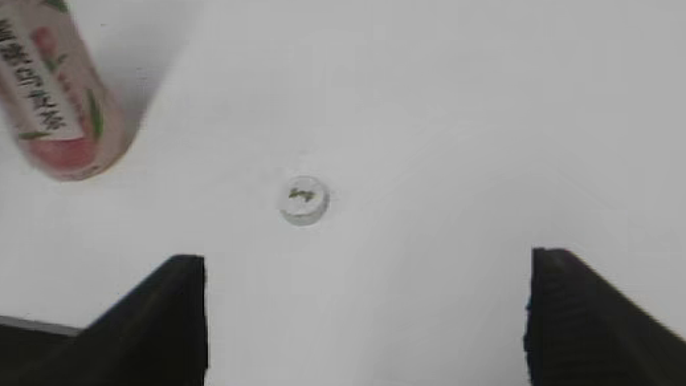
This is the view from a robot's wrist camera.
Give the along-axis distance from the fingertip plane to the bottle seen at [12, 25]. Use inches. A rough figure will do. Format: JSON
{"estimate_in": 10}
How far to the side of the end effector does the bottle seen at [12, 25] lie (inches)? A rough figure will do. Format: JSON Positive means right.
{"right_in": -7}
